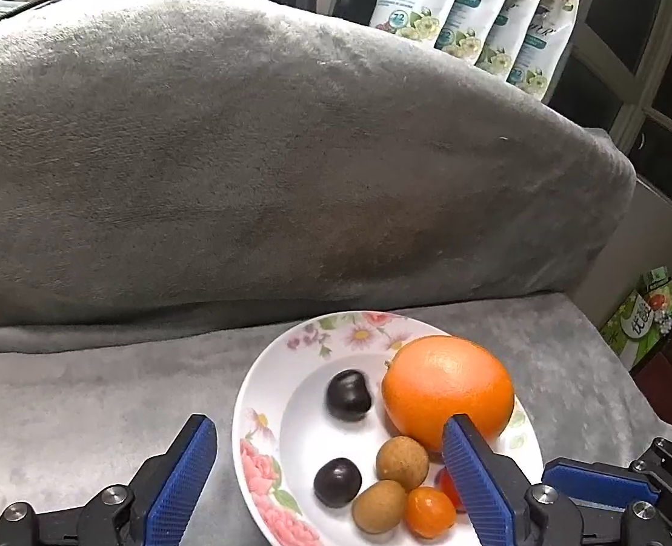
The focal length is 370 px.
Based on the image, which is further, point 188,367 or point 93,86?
point 188,367

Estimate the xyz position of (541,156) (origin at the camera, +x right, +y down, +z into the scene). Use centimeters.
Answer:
(16.0, -9.6, 25.2)

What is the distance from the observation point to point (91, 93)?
11.5 cm

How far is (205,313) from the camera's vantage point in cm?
23.0

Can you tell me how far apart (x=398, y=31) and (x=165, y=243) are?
13.06 inches

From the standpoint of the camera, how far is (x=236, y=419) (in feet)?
0.509

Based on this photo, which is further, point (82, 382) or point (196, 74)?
point (82, 382)

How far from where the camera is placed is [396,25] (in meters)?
0.334

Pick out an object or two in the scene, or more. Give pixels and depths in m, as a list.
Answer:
- large grey back cushion [216, 161]: 0.158 m
- small kumquat [429, 512]: 0.150 m
- white floral plate [265, 464]: 0.150 m

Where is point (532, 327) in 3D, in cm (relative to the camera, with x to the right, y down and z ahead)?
(19.6, 4.9, 33.3)

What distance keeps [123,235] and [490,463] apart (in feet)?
0.590

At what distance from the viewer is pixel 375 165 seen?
0.646 feet

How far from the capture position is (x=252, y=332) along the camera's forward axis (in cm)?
23.9

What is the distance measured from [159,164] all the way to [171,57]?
0.049 metres

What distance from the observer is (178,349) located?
21.2 centimetres

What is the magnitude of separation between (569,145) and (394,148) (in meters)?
0.180

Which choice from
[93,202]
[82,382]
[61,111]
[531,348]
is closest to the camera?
[61,111]

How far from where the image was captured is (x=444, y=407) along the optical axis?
16.8 cm
